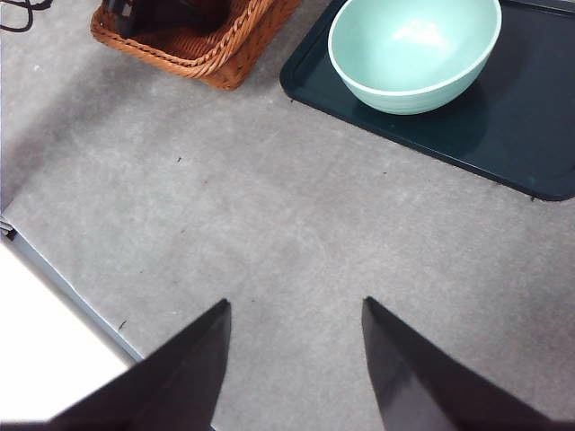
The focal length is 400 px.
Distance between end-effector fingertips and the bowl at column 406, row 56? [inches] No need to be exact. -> 12 inches
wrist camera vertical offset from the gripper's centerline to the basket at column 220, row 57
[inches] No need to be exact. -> 3 inches up
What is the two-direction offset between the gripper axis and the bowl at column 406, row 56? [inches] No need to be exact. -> 4 inches right, then 3 inches up
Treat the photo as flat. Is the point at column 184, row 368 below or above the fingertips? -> Below
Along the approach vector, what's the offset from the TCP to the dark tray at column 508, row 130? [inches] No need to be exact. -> 8 inches
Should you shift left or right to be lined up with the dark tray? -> Right
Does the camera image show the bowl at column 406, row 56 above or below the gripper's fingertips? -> Above
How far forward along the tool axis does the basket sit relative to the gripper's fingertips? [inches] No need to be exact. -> 10 inches
